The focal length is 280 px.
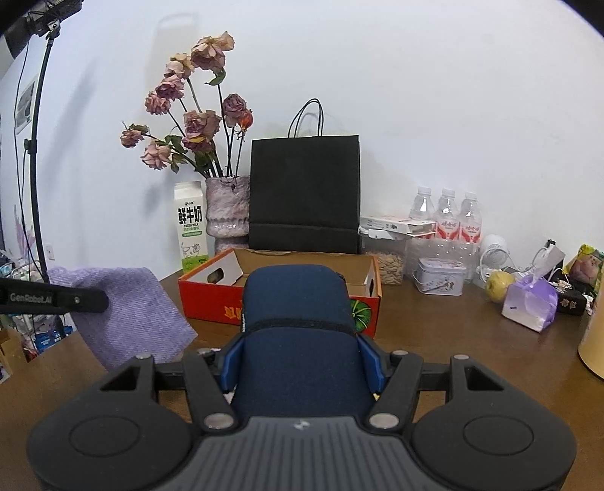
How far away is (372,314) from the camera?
1.266ft

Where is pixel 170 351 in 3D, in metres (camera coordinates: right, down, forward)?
(-0.127, 0.076, 0.245)

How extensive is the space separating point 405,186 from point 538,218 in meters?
0.399

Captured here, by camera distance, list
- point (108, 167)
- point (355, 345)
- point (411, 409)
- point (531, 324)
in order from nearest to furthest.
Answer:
point (411, 409) < point (355, 345) < point (531, 324) < point (108, 167)

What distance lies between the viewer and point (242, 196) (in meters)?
0.634

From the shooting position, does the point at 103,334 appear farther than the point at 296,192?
No

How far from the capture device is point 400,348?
0.376 metres

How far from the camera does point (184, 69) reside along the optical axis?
0.464 metres

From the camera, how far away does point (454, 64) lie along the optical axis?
19.12 inches

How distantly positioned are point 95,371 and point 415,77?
87.4cm

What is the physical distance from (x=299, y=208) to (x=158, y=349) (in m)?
0.445

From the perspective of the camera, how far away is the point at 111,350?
196 millimetres

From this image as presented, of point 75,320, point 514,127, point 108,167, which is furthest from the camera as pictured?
point 108,167

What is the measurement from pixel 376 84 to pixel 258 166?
14.26 inches

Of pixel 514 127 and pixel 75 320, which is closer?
pixel 75 320

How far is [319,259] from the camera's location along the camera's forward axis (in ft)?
1.989

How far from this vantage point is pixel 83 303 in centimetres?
16.6

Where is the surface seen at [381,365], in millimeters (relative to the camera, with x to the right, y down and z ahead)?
(29, 34, 96)

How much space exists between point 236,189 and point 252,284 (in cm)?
52.1

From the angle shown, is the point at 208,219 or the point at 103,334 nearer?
the point at 103,334

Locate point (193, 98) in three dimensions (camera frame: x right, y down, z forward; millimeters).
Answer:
(-311, -500, 646)

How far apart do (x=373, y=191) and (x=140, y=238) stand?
789 mm

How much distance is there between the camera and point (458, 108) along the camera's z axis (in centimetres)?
52.8
